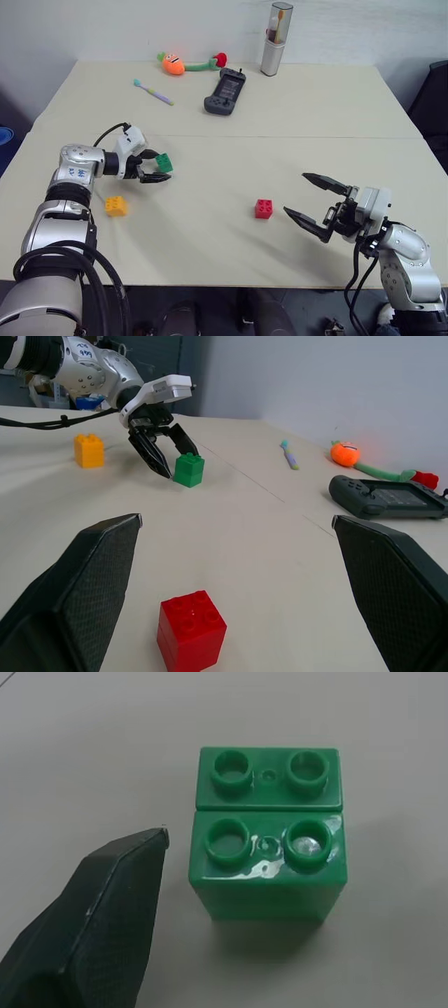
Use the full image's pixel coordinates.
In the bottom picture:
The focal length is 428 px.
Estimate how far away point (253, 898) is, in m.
0.103
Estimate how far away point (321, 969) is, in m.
0.109
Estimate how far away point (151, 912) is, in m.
0.090
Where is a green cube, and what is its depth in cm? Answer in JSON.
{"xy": [270, 834], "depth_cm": 9.5}
